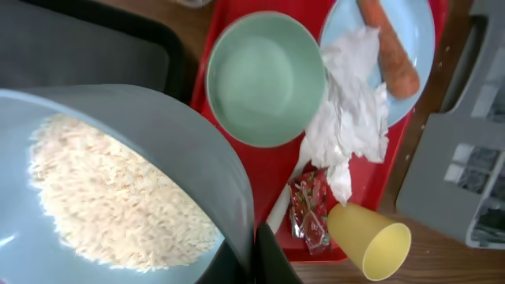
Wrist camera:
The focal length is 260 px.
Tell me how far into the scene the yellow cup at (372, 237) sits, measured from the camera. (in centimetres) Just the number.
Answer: 29
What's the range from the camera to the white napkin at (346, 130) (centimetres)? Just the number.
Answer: 29
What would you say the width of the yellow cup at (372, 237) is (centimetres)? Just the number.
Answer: 7
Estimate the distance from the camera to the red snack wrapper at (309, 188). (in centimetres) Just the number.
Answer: 33
